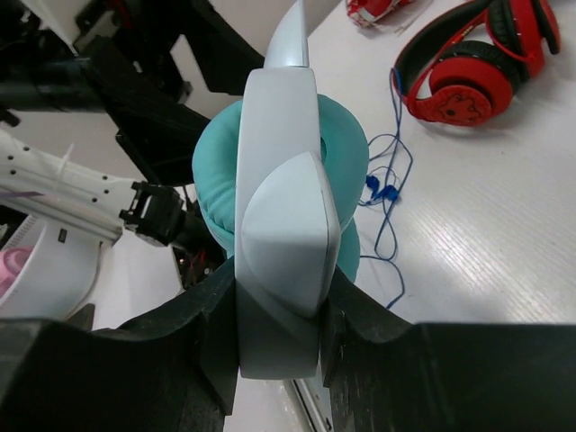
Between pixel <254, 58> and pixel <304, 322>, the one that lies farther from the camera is pixel <254, 58>.
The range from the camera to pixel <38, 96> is 0.220 m.
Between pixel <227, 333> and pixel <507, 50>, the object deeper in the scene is pixel <507, 50>.
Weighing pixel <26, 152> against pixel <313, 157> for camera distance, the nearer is pixel <313, 157>.
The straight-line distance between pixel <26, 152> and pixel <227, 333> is 0.504 m.
